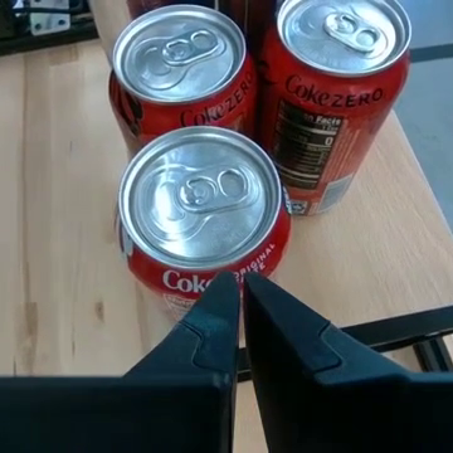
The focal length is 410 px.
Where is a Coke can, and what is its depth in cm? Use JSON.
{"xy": [204, 209], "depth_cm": 13.6}
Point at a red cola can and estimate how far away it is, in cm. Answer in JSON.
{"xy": [181, 86], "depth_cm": 15.8}
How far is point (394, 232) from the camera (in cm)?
25.6
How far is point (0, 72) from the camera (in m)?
0.528
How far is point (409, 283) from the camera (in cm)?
24.2
